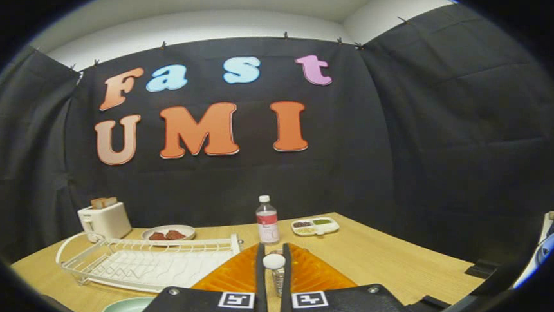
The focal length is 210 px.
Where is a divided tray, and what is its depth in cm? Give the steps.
Pixel: (314, 226)
Edge pixels: (291, 227), (339, 225)
Apparent size = sqrt((339 - 291)^2 + (227 - 225)^2) = 48 px
Actual size ≈ 16.3 cm
Distance = focal length * actual size / apparent size = 210 * 16.3 / 48 = 71.3 cm
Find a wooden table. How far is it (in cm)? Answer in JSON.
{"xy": [397, 255], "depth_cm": 40.0}
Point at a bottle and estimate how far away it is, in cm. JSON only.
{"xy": [267, 220], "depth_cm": 59.3}
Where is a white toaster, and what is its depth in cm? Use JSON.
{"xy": [104, 219], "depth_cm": 56.4}
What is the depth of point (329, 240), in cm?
57.9
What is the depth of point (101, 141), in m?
0.750
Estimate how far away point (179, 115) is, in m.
0.798
